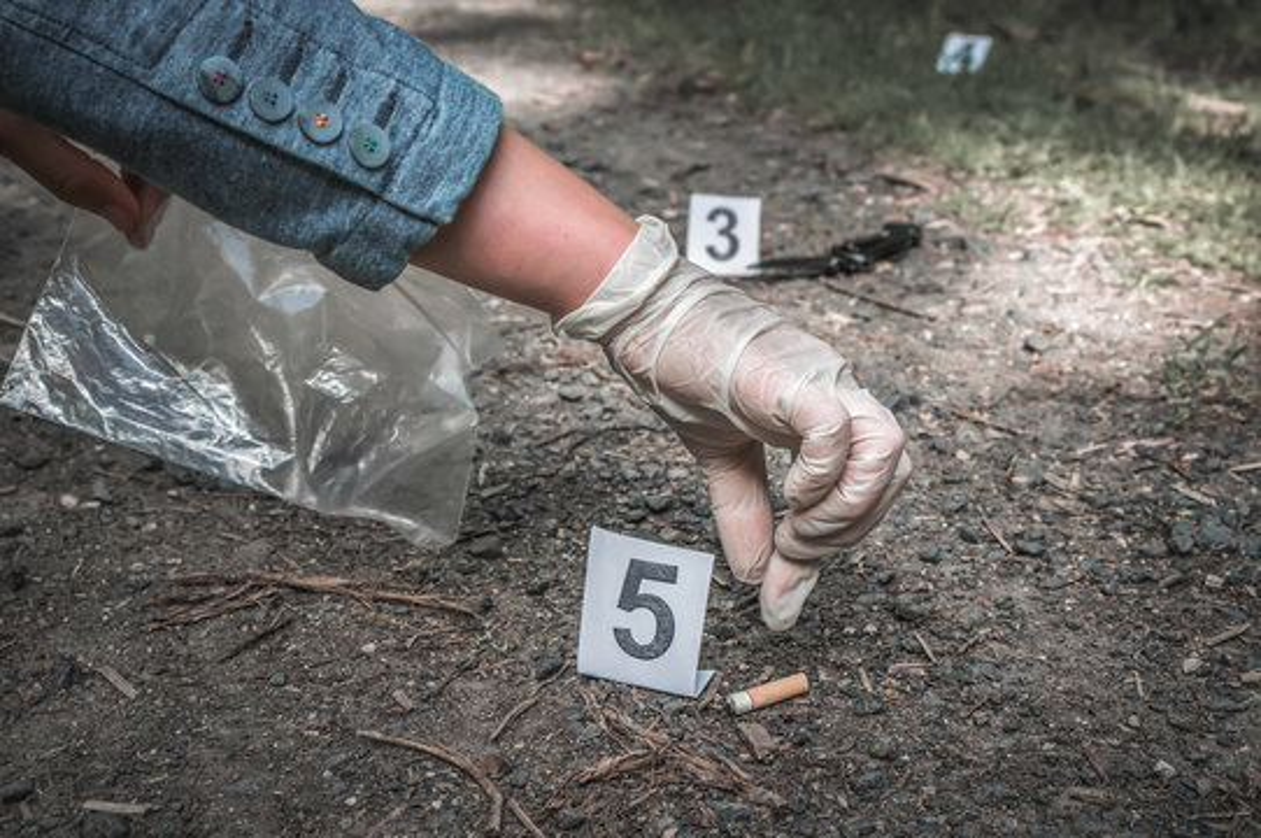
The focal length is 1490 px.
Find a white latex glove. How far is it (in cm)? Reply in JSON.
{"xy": [747, 410], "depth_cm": 56.8}
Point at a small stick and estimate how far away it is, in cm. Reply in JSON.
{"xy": [326, 587], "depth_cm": 64.4}
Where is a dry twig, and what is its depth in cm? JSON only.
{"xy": [278, 580], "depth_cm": 64.6}
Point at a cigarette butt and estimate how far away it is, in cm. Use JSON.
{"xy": [768, 694], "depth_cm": 59.4}
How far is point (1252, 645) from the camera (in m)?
0.62
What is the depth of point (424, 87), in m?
0.51
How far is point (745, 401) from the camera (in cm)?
56.5
